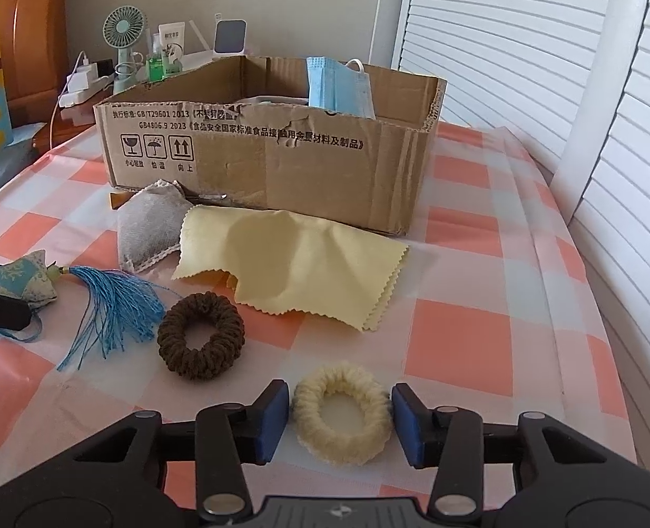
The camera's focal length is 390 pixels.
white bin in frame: Nope
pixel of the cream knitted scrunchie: (341,421)
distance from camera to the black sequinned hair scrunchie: Not visible
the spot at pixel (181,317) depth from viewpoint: 18 cm
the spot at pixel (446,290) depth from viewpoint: 22 cm
